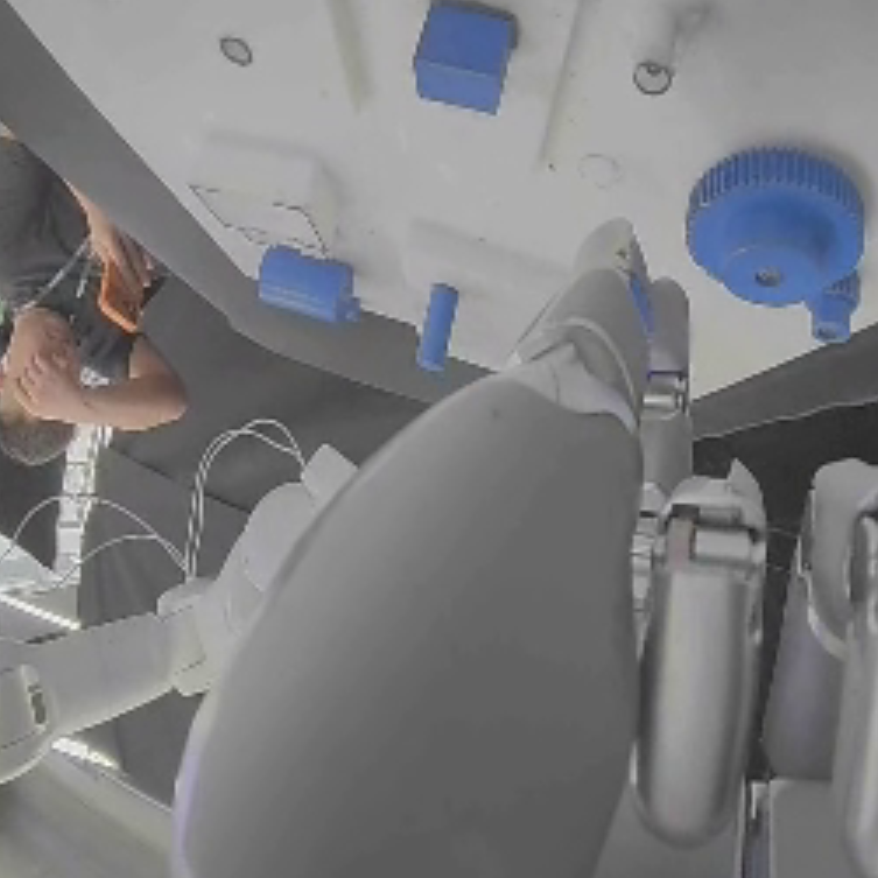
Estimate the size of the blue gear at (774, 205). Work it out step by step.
Real span ≈ 4.3 cm
Endpoints: (774, 148), (774, 306)
Span in the image = 306 - 148 = 158 px
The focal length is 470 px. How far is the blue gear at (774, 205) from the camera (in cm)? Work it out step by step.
Distance = focal length × real span / span in the image = 470 × 4.3 / 158 = 12.8 cm
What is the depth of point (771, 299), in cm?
14.4
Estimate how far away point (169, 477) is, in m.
1.189
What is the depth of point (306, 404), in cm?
114.9
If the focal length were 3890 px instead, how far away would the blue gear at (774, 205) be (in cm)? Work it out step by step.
Distance = focal length × real span / span in the image = 3890 × 4.3 / 158 = 105.9 cm
